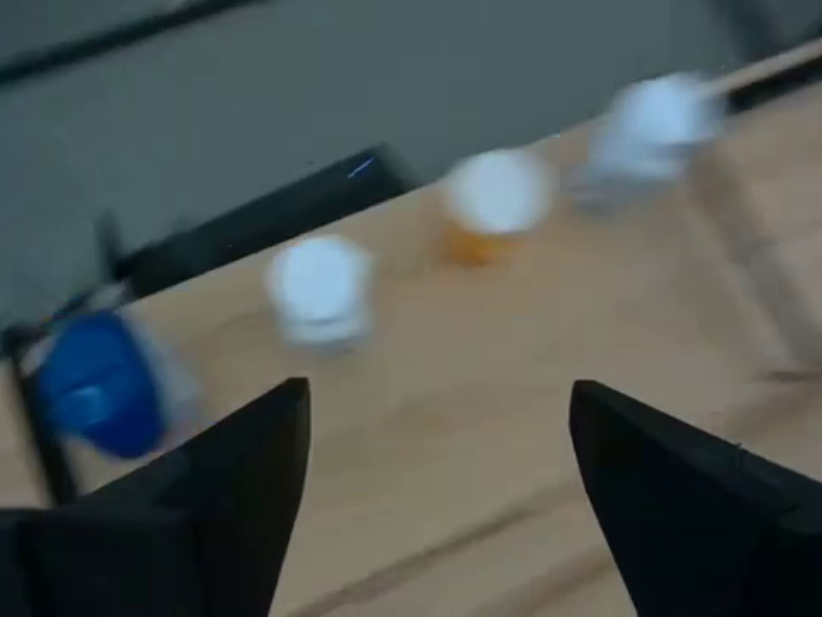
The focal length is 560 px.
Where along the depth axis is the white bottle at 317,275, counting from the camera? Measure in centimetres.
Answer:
24.9
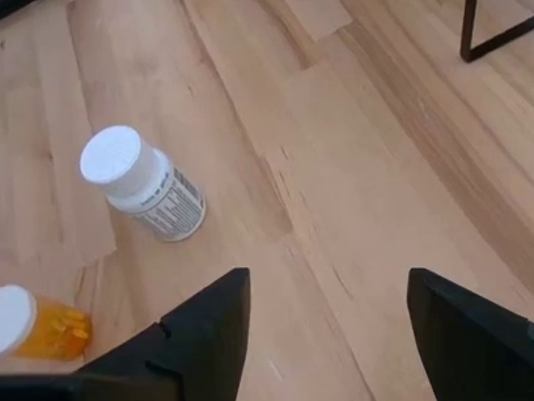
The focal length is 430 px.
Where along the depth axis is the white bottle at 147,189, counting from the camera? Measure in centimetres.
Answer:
28.1
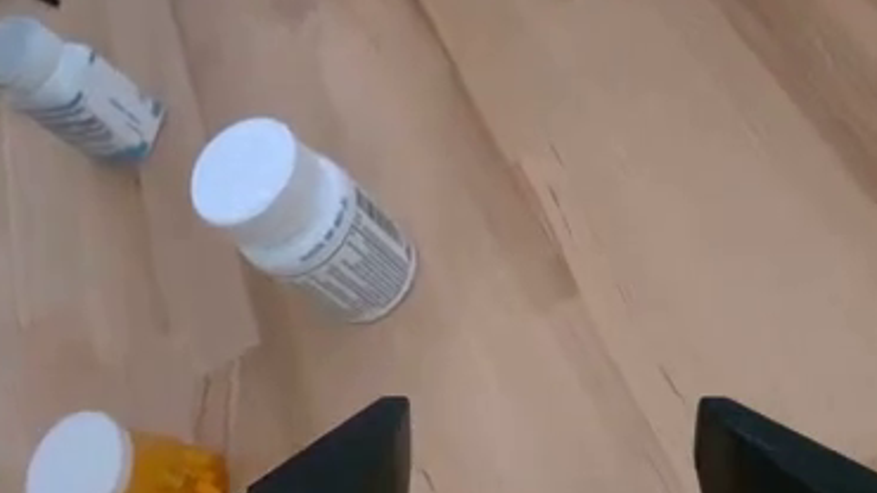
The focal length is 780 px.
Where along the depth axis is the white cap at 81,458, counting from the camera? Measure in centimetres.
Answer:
28.4
